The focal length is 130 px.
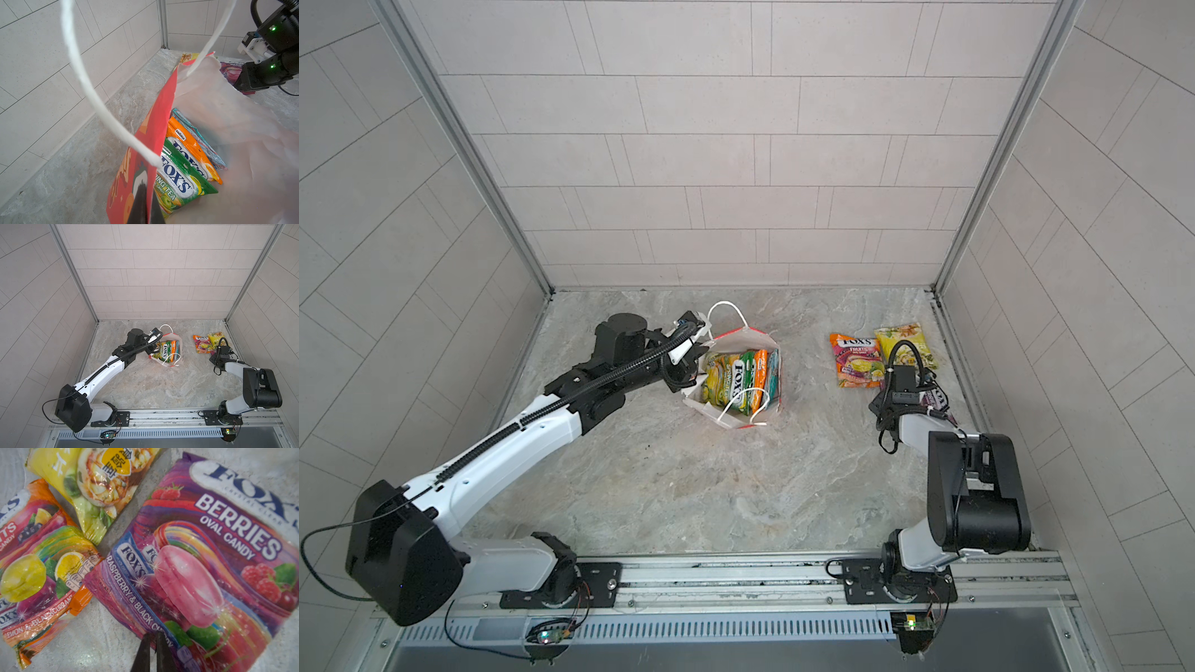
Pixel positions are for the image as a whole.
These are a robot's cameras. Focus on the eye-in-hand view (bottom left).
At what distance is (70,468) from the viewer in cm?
11.1

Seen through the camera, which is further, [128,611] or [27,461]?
[27,461]

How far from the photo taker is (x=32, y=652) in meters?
0.120

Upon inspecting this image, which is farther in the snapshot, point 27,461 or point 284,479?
point 27,461

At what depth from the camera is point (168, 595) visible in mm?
79

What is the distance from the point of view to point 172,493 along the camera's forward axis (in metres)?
0.093

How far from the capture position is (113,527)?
0.139m

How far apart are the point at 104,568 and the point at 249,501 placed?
0.110m

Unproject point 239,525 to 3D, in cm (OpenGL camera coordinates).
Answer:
(5.6, 1.9, -7.7)

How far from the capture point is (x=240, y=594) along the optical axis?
6.9 cm

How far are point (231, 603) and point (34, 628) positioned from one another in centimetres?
16.5

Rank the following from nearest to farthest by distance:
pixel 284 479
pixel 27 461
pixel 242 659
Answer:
pixel 242 659 → pixel 284 479 → pixel 27 461

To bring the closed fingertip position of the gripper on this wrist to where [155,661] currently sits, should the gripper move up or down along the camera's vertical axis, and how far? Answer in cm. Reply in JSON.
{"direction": "down", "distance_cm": 2.6}

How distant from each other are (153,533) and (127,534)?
23 millimetres

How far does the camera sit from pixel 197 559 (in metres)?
0.074

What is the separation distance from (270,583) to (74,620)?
0.544 feet

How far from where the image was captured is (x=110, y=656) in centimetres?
11.3

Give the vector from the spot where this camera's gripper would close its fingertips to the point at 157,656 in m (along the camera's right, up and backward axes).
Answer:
(0.003, 0.004, 0.022)

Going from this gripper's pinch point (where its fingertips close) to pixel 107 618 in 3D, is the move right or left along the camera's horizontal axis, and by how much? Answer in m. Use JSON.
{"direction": "left", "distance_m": 0.043}

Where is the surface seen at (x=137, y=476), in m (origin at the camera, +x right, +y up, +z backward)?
(-0.011, 0.070, -0.118)

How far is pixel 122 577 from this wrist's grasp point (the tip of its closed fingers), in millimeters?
49

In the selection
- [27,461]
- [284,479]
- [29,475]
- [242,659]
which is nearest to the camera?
[242,659]

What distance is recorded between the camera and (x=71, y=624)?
0.130 m

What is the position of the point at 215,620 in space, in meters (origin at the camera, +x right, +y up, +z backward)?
(0.039, -0.033, -0.071)

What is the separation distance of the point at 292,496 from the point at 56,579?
0.208 m

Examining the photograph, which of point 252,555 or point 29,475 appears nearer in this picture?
point 252,555

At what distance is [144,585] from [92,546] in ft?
0.220
